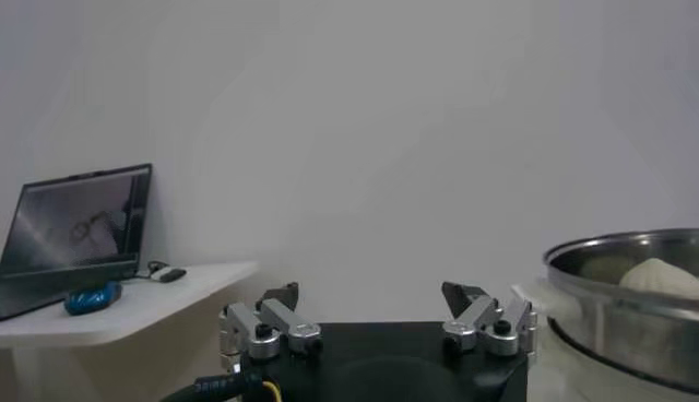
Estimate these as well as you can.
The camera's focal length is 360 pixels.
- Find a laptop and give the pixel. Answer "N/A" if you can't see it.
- (76, 234)
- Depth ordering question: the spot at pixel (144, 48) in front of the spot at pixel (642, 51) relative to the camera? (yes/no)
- no
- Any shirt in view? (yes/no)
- no
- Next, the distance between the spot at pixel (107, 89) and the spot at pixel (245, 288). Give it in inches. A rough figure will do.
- about 22 inches
